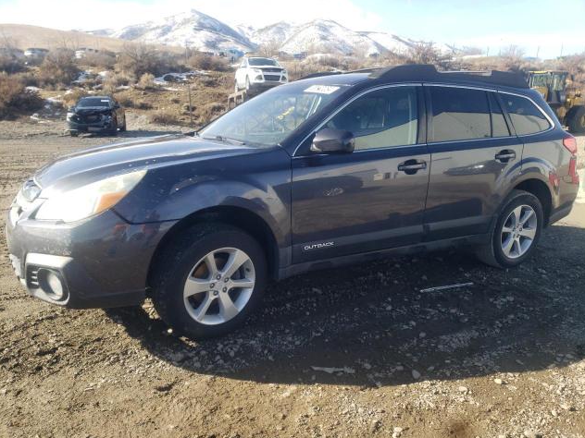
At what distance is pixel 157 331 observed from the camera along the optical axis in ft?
11.7

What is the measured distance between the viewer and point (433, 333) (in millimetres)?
3736

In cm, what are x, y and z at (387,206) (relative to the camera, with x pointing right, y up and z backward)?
(76, 10, -401)

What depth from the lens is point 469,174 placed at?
4.41m

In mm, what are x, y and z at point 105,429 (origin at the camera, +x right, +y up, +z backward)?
(-967, -1092, -2592)

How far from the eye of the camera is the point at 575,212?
784cm

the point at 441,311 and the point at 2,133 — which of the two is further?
the point at 2,133

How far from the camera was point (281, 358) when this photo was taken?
3.32 meters

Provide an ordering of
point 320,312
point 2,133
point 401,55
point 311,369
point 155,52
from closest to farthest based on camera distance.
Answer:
point 311,369, point 320,312, point 2,133, point 155,52, point 401,55

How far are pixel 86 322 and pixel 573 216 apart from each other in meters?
6.96

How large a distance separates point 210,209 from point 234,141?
895 mm

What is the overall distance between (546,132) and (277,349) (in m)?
3.56

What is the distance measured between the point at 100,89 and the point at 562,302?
31918 millimetres

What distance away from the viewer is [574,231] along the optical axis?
6661 mm

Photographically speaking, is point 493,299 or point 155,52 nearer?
point 493,299

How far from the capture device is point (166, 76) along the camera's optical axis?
37362 millimetres

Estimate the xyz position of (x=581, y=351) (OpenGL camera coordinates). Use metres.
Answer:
(2.07, -0.95, -3.57)

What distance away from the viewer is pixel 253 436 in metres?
2.59

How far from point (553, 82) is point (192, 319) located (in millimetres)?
22726

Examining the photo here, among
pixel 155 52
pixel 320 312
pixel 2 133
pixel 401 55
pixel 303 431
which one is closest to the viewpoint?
pixel 303 431

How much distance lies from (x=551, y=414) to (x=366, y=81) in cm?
270

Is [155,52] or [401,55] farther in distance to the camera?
[401,55]

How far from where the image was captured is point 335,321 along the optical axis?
3835 mm
